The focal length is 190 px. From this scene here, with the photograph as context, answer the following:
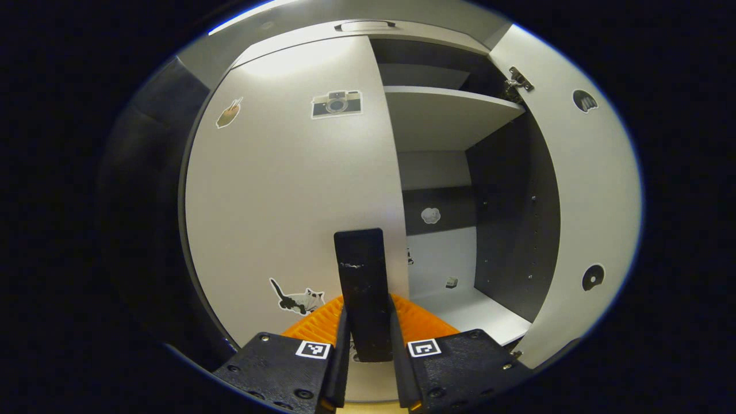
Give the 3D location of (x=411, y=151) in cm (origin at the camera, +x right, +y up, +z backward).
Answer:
(10.7, 16.2, -41.9)

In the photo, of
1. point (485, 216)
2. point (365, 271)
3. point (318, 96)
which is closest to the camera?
point (365, 271)

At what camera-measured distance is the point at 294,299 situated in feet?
0.470

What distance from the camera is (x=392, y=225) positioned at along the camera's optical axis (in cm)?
14.3

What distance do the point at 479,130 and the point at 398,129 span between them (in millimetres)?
176

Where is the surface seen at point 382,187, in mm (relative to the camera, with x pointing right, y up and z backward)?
(12, 21, -144)

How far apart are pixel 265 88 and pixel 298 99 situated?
6.5cm

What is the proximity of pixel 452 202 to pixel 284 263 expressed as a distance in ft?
1.330

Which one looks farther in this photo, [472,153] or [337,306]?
[472,153]

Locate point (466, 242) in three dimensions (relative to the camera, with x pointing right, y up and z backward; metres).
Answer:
(0.256, -0.096, -0.425)

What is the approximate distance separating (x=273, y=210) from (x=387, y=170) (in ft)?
0.344

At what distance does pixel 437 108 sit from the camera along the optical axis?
0.751ft

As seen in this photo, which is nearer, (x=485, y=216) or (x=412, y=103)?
(x=412, y=103)

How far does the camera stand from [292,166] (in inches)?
5.75

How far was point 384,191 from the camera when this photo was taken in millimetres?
144

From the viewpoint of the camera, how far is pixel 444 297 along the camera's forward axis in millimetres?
410

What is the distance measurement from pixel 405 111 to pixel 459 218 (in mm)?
322

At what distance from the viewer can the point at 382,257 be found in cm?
11.1

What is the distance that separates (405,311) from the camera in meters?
0.108

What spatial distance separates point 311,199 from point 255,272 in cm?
10.2

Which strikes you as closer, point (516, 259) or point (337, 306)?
point (337, 306)

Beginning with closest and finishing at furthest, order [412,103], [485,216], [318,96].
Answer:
[318,96]
[412,103]
[485,216]

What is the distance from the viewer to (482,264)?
0.396 meters
